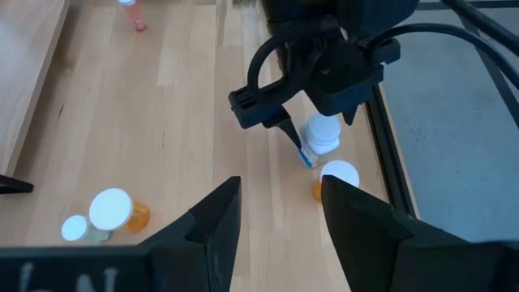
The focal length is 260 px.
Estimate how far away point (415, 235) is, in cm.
6.0
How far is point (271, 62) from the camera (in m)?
0.456
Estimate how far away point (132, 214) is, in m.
0.310
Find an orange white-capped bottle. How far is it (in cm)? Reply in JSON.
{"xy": [138, 19], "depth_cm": 45.9}
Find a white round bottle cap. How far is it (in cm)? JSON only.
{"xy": [75, 227], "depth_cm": 28.1}
